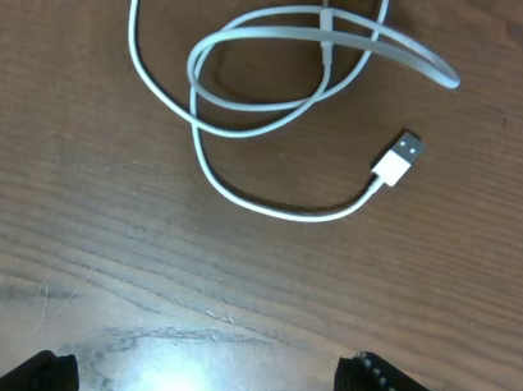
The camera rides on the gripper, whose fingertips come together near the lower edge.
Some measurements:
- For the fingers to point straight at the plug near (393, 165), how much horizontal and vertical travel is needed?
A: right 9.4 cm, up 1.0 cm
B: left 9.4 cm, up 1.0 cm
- A
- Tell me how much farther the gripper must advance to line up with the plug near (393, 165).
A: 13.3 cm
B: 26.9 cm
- A
